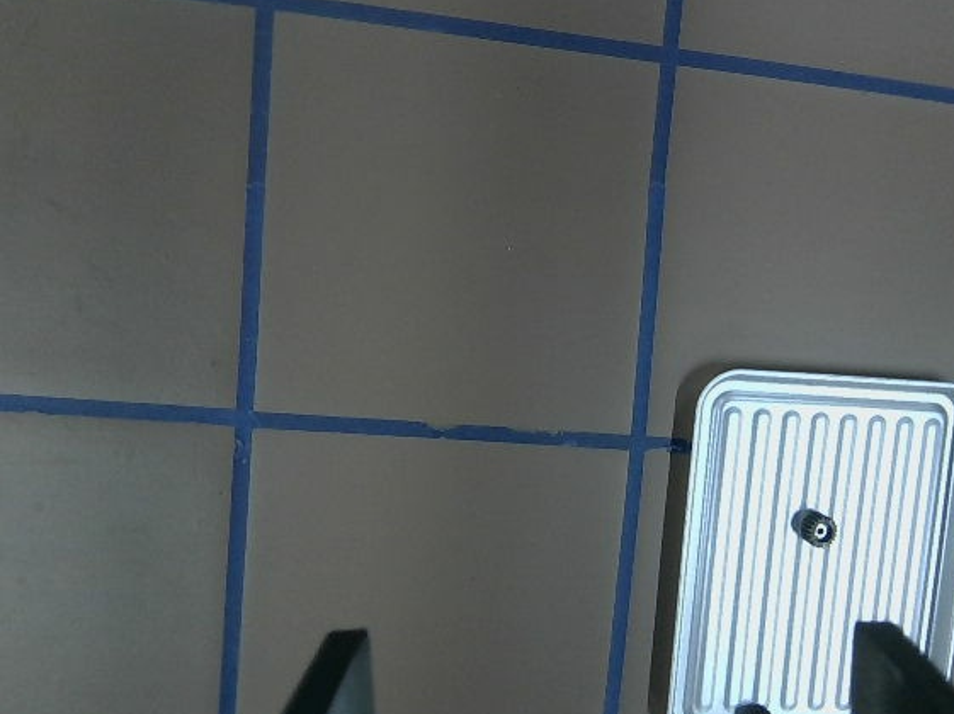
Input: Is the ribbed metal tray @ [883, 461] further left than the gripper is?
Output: Nope
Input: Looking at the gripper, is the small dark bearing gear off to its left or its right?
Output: right
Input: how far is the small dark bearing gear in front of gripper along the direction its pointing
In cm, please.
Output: 35.3
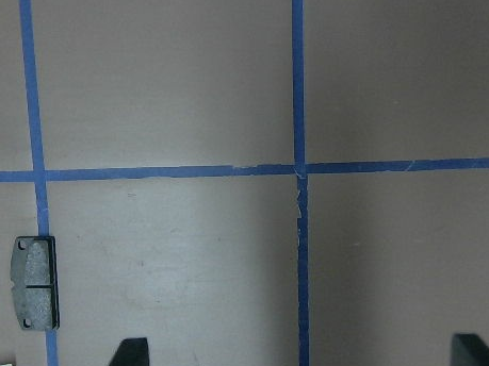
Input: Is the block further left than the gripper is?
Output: Yep
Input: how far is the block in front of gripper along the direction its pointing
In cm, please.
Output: 28.6
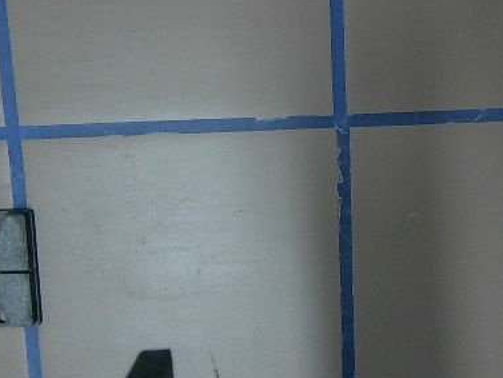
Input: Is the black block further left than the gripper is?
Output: Yep
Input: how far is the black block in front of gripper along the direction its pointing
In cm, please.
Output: 28.7
